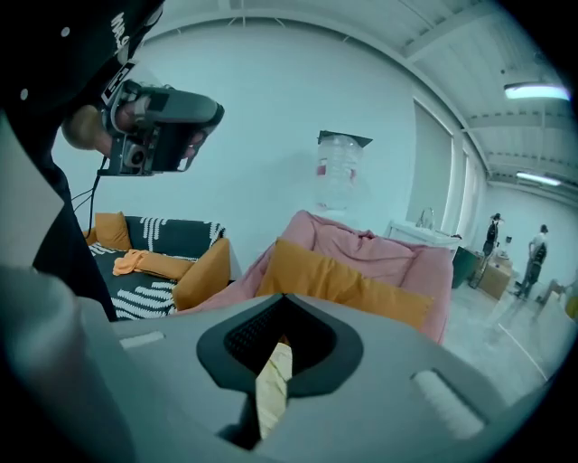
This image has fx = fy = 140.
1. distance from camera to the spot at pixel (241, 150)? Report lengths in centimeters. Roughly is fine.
90 cm.
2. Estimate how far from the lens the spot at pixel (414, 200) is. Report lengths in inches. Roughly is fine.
51 in.
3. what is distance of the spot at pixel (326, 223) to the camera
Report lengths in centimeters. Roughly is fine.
59 cm.
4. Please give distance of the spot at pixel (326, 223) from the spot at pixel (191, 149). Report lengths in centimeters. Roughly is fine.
54 cm.
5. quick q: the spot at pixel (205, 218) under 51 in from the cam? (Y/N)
Y.
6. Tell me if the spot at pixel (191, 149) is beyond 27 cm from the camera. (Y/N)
N.
